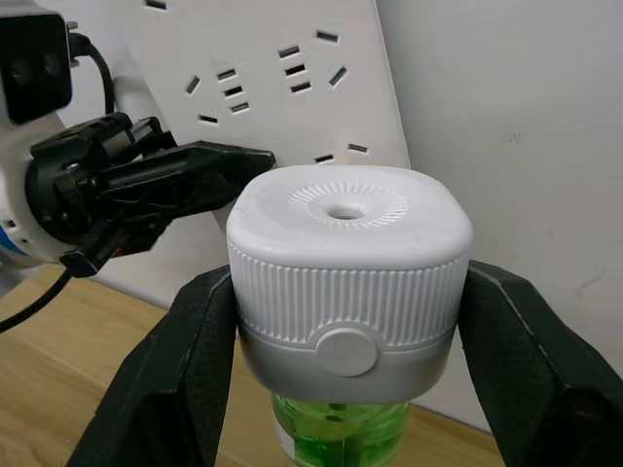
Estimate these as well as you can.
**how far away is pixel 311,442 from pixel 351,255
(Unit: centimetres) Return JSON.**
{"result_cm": 6.3}

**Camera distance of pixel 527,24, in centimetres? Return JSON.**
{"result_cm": 13.6}

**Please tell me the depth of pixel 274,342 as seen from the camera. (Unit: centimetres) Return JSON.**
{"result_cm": 8.2}

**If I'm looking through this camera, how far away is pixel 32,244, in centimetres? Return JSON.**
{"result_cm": 16.2}

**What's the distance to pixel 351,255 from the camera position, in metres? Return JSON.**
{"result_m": 0.073}

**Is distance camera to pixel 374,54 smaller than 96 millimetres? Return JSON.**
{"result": false}

